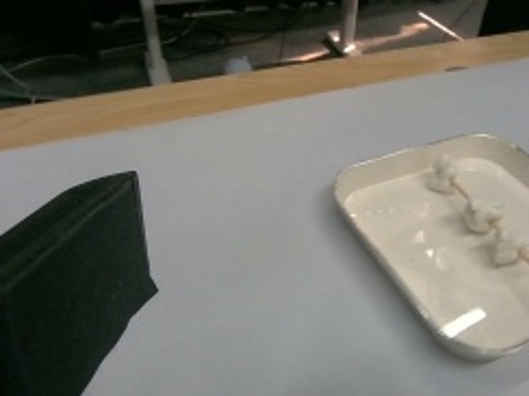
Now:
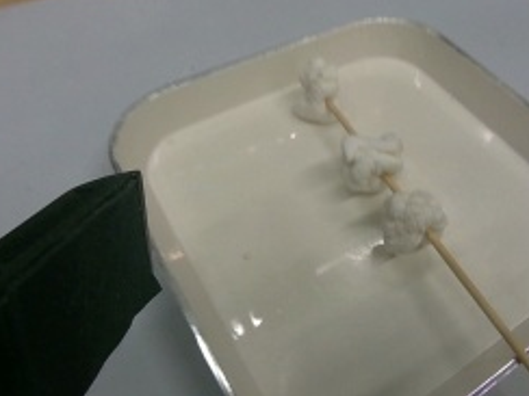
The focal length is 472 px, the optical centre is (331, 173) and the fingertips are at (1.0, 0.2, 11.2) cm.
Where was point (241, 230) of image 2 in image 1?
[407, 246]
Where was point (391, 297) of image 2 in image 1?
[499, 289]
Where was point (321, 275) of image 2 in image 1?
[457, 274]
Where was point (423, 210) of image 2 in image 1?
[519, 238]
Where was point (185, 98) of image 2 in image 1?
[368, 169]
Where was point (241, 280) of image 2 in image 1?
[411, 272]
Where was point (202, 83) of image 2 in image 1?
[378, 161]
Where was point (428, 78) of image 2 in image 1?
[509, 173]
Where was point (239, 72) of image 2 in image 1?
[397, 158]
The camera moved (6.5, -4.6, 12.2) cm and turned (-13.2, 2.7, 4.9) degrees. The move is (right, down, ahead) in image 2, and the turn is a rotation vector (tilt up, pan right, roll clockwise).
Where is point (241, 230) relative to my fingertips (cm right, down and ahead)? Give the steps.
Same point in image 1: (407, 246)
Lens distortion: small
Without the rotation = (407, 246) rotated by (13.2, -2.7, -4.9) degrees = (385, 131)
Parallax in x = 385 - 241 = 144 px
Pixels from centre = 385 - 331 = 54 px
Depth = (focal length × move right - pixels from centre × move ahead) / parallax = (472 × 6.5 - 54 × 12.2) / 144 = (3068 - 658.8) / 144 = 2409.2 / 144 = 16.7 cm
Right of the camera = (x - centre x) × depth / focal length = (241 - 331) × 16.7 / 472 = -3.2 cm
Down from the camera = (y - centre y) × depth / focal length = (230 - 173) × 16.7 / 472 = 2.0 cm
From the fingertips = (right, down, depth) - fingertips = (-3.2, 2.0, 16.7) - (1.0, 0.2, 11.2) = (-4.2, 1.8, 5.5) cm
Between the fingers? no
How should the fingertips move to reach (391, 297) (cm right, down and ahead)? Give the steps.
Same point in image 1: (499, 289)
Lens distortion: small
Without the rotation = (499, 289) rotated by (13.2, -2.7, -4.9) degrees = (475, 164)
Parallax in y = 164 - 297 = -133 px
Pixels from centre = 164 - 173 = -9 px
Depth = (focal length × move down - pixels from centre × move ahead) / parallax = (472 × (-4.6) - (-9) × 12.2) / (-133) = (-2171.2 - (-109.8)) / (-133) = -2061.4 / (-133) = 15.5 cm
Right of the camera = (x - centre x) × depth / focal length = (391 - 331) × 15.5 / 472 = 2.0 cm
Down from the camera = (y - centre y) × depth / focal length = (297 - 173) × 15.5 / 472 = 4.1 cm
From the fingertips = (right, down, depth) - fingertips = (2.0, 4.1, 15.5) - (1.0, 0.2, 11.2) = (1.0, 3.9, 4.3) cm
Between the fingers? no
